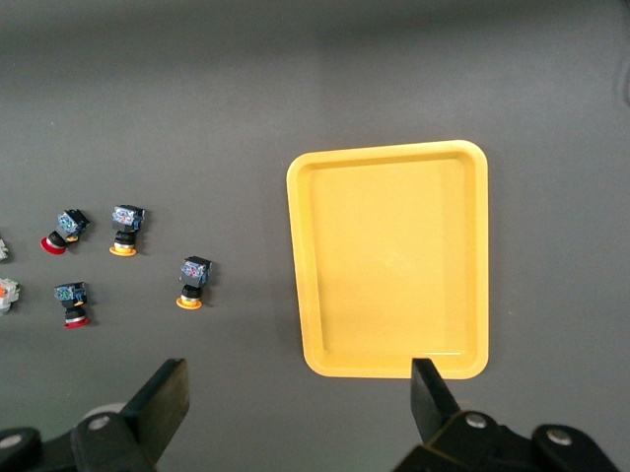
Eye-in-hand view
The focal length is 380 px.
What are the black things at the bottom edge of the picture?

They are parts of the robot's gripper.

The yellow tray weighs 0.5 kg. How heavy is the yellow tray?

0.5 kg

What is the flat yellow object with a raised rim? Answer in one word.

Tray

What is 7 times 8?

56

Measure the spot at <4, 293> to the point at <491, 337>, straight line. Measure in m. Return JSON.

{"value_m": 0.837}

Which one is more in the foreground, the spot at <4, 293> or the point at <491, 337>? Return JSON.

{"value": "point at <491, 337>"}

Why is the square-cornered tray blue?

It's yellow, with rounded corners.

